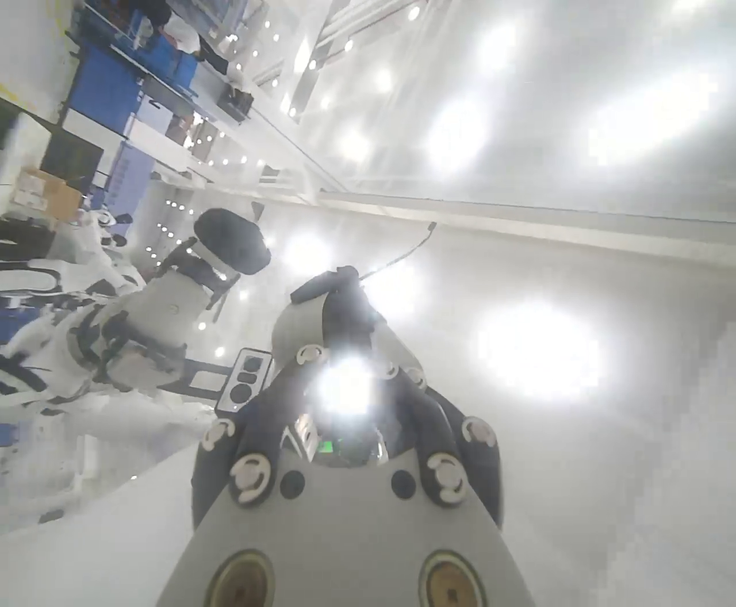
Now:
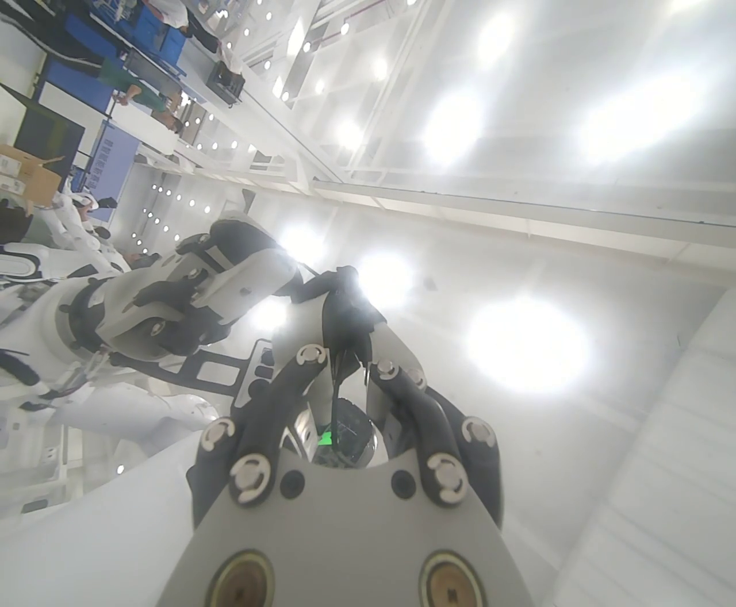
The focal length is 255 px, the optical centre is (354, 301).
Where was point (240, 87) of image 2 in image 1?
[248, 105]
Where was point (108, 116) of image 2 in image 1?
[125, 137]
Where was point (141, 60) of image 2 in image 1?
[156, 85]
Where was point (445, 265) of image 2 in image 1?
[453, 271]
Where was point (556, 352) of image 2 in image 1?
[571, 357]
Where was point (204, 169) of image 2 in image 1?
[216, 184]
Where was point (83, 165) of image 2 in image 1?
[101, 184]
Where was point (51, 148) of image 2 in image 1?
[72, 169]
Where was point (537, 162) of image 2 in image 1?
[543, 166]
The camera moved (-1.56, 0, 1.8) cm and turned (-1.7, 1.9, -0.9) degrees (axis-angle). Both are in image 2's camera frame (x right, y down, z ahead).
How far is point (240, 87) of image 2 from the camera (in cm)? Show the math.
In image 1: (248, 105)
Lens distortion: small
With the camera's turn undone = (248, 105) rotated by (1.7, -1.9, 0.9) degrees = (239, 88)
Shift in x = 239 - 240 = -1 px, too small to triangulate
Estimated depth ≈ 441.0 cm
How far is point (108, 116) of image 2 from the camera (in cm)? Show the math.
In image 1: (125, 137)
Lens distortion: small
With the camera's turn undone = (125, 137) rotated by (1.7, -1.9, 0.9) degrees = (107, 117)
Shift in x = 107 - 108 = -1 px, too small to triangulate
Estimated depth ≈ 410.2 cm
